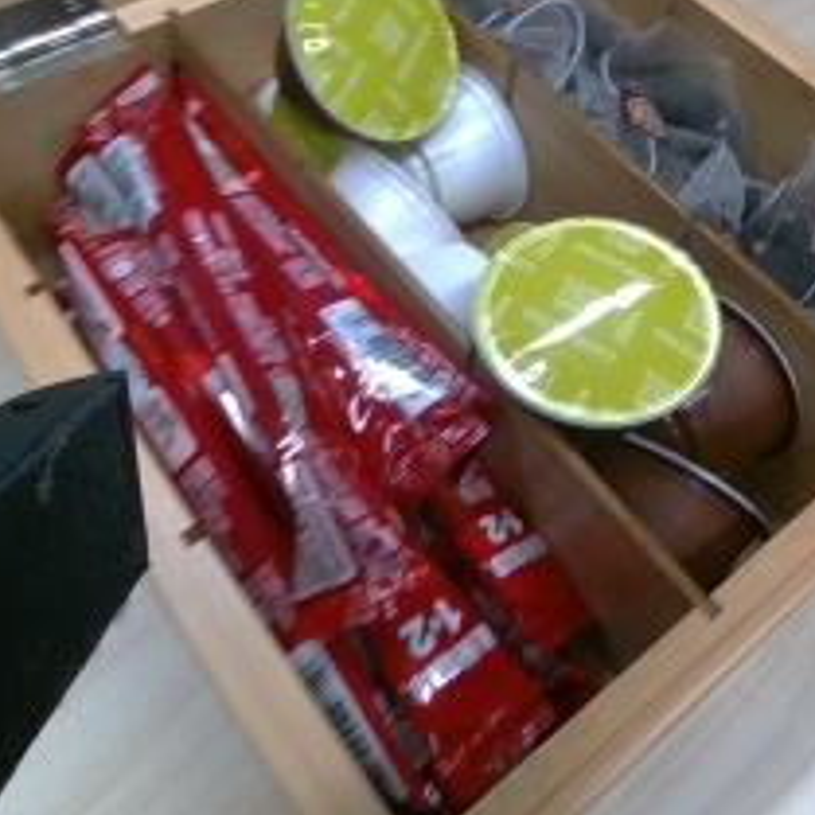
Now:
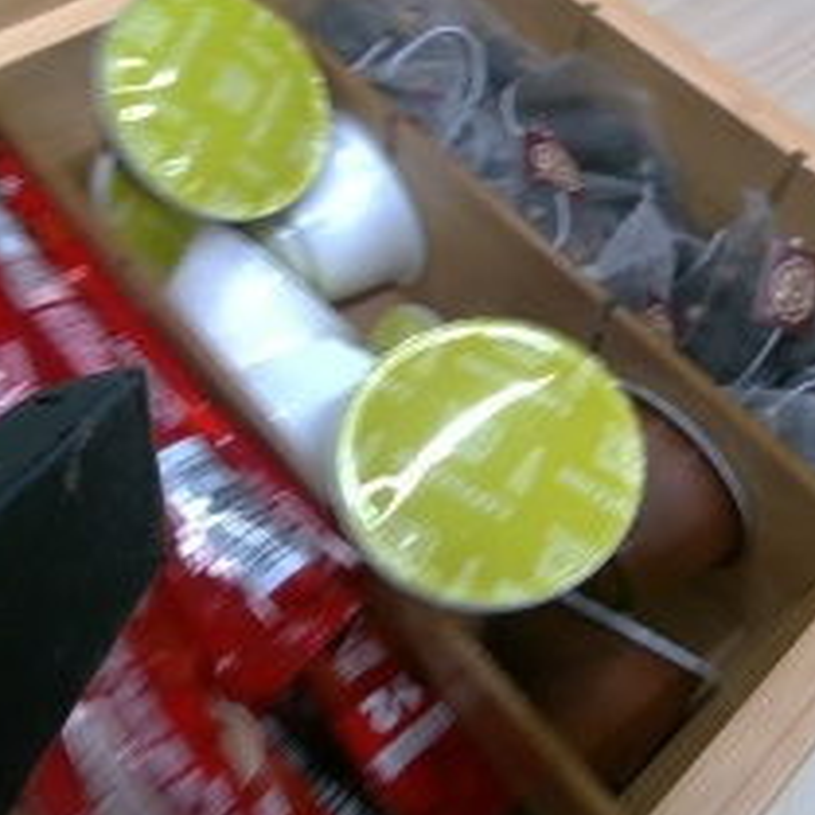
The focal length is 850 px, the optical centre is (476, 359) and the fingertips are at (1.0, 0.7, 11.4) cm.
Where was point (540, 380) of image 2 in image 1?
[639, 263]
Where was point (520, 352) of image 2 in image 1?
[625, 242]
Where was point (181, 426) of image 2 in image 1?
[343, 290]
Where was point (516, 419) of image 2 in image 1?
[619, 290]
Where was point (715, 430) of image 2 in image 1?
[778, 329]
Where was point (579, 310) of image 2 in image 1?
[665, 226]
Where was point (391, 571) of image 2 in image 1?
[522, 394]
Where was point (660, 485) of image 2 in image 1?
[729, 370]
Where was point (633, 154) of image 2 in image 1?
[711, 112]
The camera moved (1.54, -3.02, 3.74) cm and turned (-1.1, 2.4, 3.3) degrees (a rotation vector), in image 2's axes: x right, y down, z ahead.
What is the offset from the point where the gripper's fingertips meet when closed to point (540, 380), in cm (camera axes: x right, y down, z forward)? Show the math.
Match in image 1: (639, 263)
Lens distortion: small
With the camera's turn undone = (639, 263) rotated by (1.1, -2.4, -3.3) degrees = (597, 239)
Parallax in y = 239 − 380 = -141 px
Pixels from centre = 239 − 359 = -120 px
Depth = (focal length × move down − pixels from centre × move ahead) / parallax = (850 × (-3.02) − (-120) × 3.74) / (-141) = (-2567 − (-448.8)) / (-141) = -2118.2 / (-141) = 15.0 cm
Right of the camera = (x − centre x) × depth / focal length = (540 − 476) × 15.0 / 850 = 1.1 cm
Down from the camera = (y − centre y) × depth / focal length = (380 − 359) × 15.0 / 850 = 0.4 cm
Offset = (right, down, depth) − fingertips = (1.1, 0.4, 15.0) − (1.0, 0.7, 11.4) = (0.1, -0.3, 3.6) cm
Between the fingers? no
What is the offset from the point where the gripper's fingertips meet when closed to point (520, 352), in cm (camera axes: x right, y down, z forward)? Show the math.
Match in image 1: (625, 242)
Lens distortion: small
With the camera's turn undone = (625, 242) rotated by (1.1, -2.4, -3.3) degrees = (582, 219)
Parallax in y = 219 − 352 = -133 px
Pixels from centre = 219 − 359 = -140 px
Depth = (focal length × move down − pixels from centre × move ahead) / parallax = (850 × (-3.02) − (-140) × 3.74) / (-133) = (-2567 − (-523.6)) / (-133) = -2043.4 / (-133) = 15.4 cm
Right of the camera = (x − centre x) × depth / focal length = (520 − 476) × 15.4 / 850 = 0.8 cm
Down from the camera = (y − centre y) × depth / focal length = (352 − 359) × 15.4 / 850 = -0.1 cm
Offset = (right, down, depth) − fingertips = (0.8, -0.1, 15.4) − (1.0, 0.7, 11.4) = (-0.2, -0.8, 4.0) cm
Between the fingers? no
